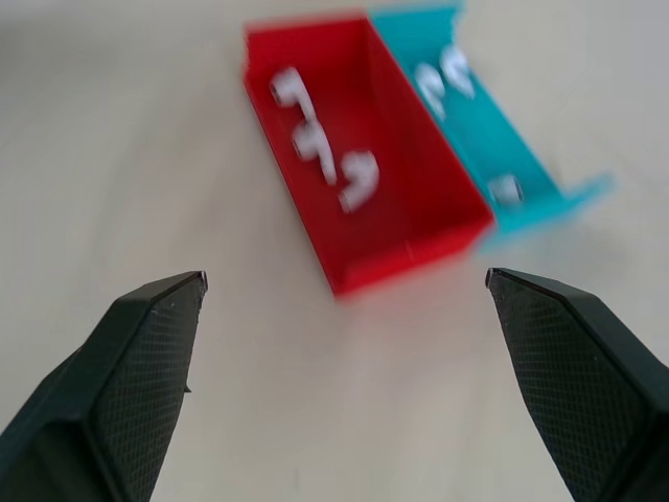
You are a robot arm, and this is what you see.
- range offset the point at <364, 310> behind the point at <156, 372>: 16.2 cm
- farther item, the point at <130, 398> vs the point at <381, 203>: The point at <381, 203>
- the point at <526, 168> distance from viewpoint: 28.7 cm
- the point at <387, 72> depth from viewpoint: 27.3 cm
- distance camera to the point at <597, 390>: 6.4 cm
